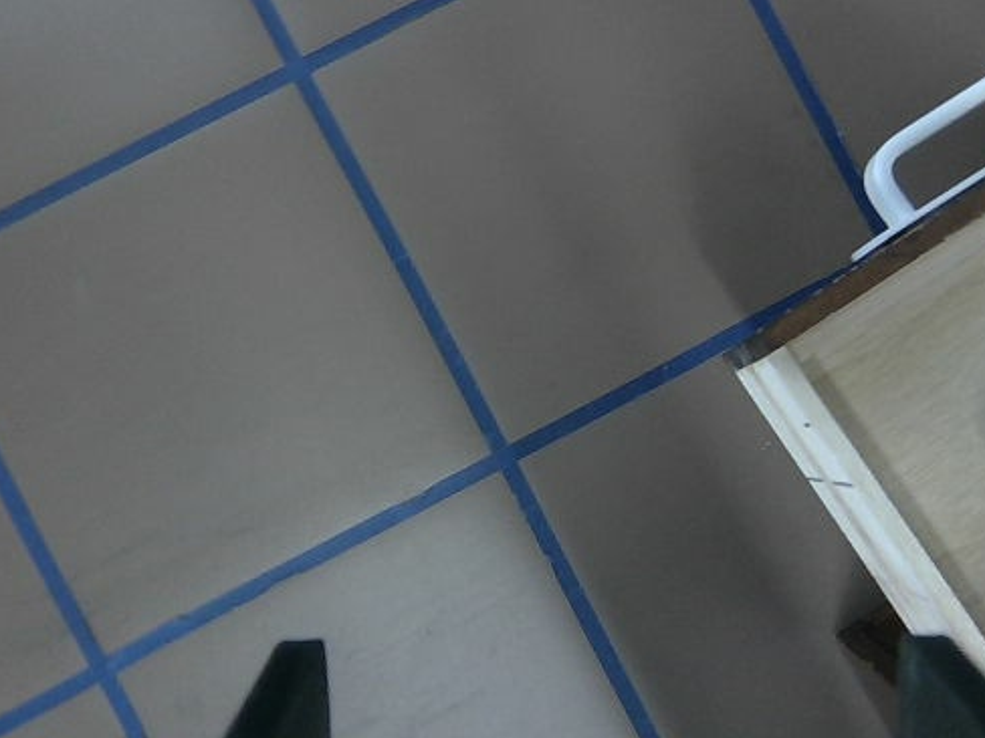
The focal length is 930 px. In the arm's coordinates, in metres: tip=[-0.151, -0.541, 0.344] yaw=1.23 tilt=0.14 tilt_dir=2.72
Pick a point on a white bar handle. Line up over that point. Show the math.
White bar handle: at (885, 194)
Spot straight below the gripper: (551, 452)
Offset right in the picture ≈ 0.130 m
Offset up in the picture ≈ 0.115 m
Picture right, in the arm's axes = (cos(yaw), sin(yaw)) = (cos(1.23), sin(1.23)) = (0.334, 0.942)
Picture up, in the arm's axes = (-sin(yaw), cos(yaw)) = (-0.942, 0.334)
Move = offset right × picture right + offset up × picture up = 0.130 × (0.334, 0.942) + 0.115 × (-0.942, 0.334) = (-0.065, 0.161) m
New position = tip + move = (-0.151, -0.541) + (-0.065, 0.161) = (-0.216, -0.380) m
Length of the move = √((-0.065)² + 0.161²) = 0.174 m
Lined up before moving (within 0.02 m)? 0.174 ≥ 0.02, so no
